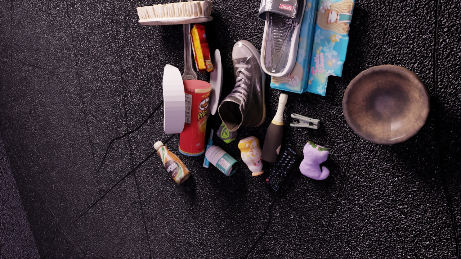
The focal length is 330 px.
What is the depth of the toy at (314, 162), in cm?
83.6
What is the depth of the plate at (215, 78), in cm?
90.8
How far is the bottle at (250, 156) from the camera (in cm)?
93.3
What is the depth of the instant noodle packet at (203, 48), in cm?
93.8
